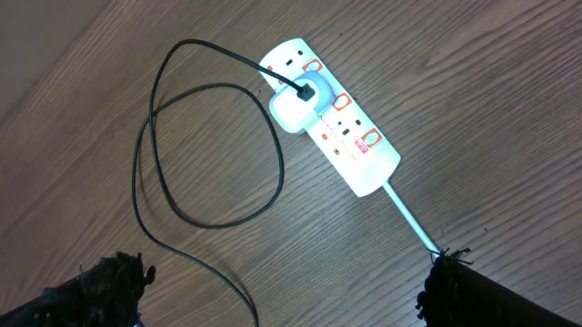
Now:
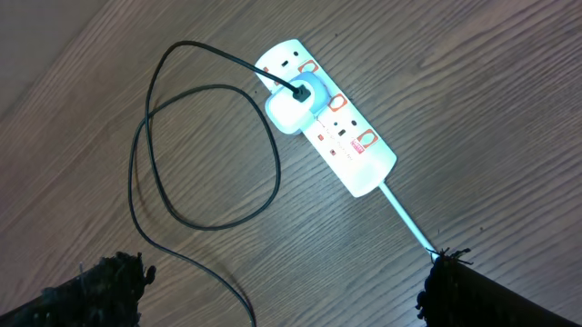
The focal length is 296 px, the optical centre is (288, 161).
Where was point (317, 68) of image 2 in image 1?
[322, 67]
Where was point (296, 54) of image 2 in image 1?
[300, 53]
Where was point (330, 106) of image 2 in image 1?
[334, 105]
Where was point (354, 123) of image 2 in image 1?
[358, 122]
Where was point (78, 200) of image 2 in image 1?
[82, 197]
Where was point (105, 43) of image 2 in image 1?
[110, 41]
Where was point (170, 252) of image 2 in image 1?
[173, 250]
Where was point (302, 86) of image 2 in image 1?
[306, 85]
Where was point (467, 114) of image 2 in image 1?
[472, 114]
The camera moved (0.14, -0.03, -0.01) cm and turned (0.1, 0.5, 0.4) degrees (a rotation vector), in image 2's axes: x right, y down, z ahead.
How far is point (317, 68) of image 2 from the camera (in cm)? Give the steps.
Match in image 1: (322, 67)
Lens distortion: small
With the camera's turn undone = (322, 67) rotated by (-0.1, -0.5, -0.4) degrees = (319, 67)
Disparity in x = 319 - 317 = 2 px, too small to triangulate
Estimated depth ≈ 34.8 cm
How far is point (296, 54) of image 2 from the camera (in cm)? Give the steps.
Match in image 1: (300, 53)
Lens distortion: small
With the camera's turn undone = (300, 53) rotated by (-0.1, -0.5, -0.4) degrees = (297, 54)
Disparity in x = 297 - 296 = 1 px, too small to triangulate
Estimated depth ≈ 35.2 cm
